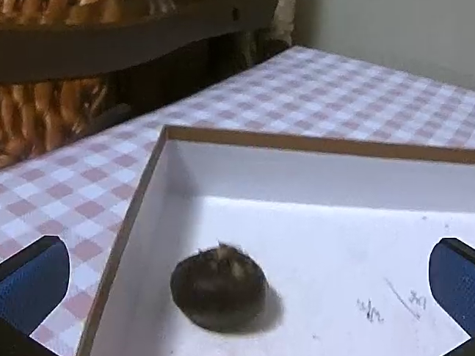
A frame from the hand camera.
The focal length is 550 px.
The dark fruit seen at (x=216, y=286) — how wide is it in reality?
39 mm.
